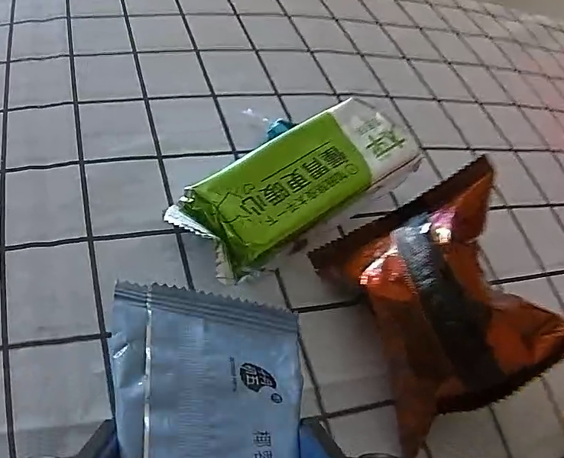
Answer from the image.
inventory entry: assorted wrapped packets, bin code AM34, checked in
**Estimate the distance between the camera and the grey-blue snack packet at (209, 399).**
The grey-blue snack packet at (209, 399) sits about 14.5 cm away.

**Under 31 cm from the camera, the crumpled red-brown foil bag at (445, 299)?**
Yes

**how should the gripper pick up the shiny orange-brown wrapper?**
close on it gently so whatever's inside doesn't get crushed.

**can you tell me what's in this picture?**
a few shiny wrapped packets in green and white, pale blue and orange-brown are lying on a white cloth with a dark grid pattern.

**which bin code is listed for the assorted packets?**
the bin code listed is AM34.

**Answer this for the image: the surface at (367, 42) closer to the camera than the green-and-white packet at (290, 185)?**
No

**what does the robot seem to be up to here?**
picking up wrapped packets

